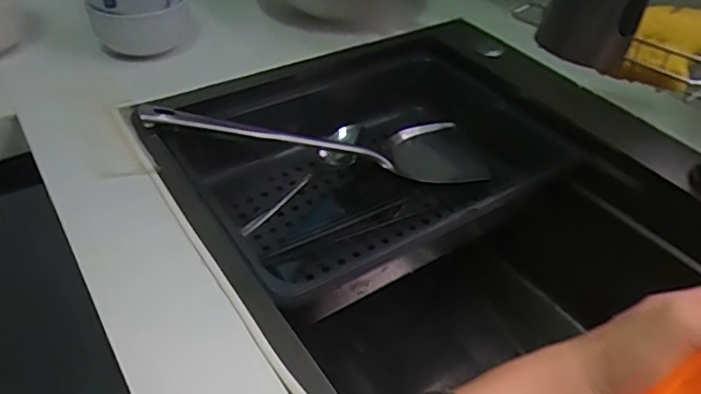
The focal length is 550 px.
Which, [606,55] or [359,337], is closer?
[606,55]

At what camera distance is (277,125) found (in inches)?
22.37

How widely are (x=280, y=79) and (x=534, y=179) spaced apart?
264 millimetres

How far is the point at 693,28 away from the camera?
42.9cm

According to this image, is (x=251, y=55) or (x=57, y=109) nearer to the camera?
(x=57, y=109)

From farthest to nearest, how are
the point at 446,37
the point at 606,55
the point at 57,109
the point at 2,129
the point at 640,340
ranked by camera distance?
1. the point at 446,37
2. the point at 57,109
3. the point at 2,129
4. the point at 606,55
5. the point at 640,340

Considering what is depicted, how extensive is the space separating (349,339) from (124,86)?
365 millimetres

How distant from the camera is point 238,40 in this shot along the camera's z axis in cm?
64.4

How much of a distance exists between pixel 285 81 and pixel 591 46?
32.6 cm

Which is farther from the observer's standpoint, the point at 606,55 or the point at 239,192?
the point at 239,192

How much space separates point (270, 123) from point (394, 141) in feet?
0.455

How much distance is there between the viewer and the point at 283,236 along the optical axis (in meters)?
0.522

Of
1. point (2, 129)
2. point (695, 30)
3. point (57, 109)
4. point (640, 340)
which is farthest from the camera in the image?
point (57, 109)

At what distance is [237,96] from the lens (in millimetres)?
533

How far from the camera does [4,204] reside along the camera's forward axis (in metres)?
0.529

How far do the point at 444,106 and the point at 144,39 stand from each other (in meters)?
0.336

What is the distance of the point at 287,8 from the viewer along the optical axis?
2.150ft

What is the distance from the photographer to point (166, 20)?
0.517 meters

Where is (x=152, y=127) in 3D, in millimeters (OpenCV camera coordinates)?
(-174, -61, 486)

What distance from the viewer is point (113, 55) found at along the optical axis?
53.9cm

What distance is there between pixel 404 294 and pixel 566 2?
1.118ft

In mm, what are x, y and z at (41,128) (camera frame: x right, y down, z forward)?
(-333, -73, 594)

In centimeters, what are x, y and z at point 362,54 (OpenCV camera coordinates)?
(1.3, -15.4, 59.7)
